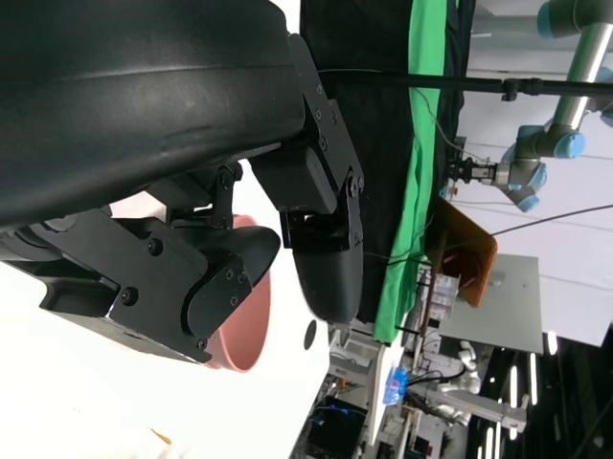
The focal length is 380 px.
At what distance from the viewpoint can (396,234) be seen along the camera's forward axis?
37.56 inches

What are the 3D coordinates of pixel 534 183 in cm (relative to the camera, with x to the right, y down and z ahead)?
(70.0, -14.6, 118.1)

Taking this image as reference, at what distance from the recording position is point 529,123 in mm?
1785

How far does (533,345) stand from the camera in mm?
1350

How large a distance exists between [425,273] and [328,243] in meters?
1.225

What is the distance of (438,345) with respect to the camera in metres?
3.643

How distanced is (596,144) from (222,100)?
83.96 inches

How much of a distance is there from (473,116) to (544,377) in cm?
419.3

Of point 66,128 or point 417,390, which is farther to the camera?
point 417,390

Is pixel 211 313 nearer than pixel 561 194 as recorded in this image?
Yes

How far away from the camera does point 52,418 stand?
0.249 m

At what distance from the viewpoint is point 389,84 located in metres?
0.732

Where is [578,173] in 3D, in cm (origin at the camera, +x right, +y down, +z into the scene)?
(128.5, -27.2, 181.3)

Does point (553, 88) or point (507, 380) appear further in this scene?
point (507, 380)

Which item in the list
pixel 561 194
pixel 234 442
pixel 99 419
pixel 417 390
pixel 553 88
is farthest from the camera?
pixel 417 390

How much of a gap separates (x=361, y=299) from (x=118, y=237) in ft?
3.514

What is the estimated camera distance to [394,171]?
86.3 centimetres

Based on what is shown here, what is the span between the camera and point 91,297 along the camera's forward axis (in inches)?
3.14

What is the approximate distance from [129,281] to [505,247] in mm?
2397

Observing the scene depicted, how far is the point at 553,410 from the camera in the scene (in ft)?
14.674

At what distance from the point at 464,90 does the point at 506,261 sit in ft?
4.066

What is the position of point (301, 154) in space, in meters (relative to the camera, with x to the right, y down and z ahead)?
(-0.003, -0.023, 0.116)

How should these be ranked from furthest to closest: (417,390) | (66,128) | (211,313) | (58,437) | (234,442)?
(417,390) > (234,442) > (58,437) > (211,313) > (66,128)
